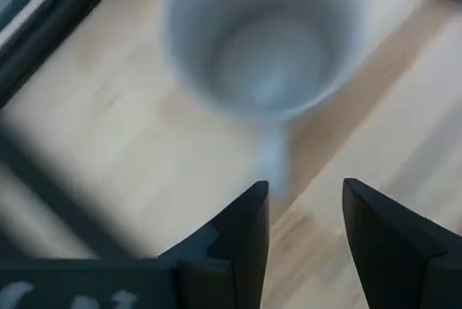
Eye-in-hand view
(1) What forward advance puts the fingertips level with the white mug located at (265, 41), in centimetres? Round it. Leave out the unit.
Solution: 18
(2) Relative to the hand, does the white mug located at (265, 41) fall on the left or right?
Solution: left
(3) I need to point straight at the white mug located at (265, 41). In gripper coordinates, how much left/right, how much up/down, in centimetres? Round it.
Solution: left: 2, then up: 4
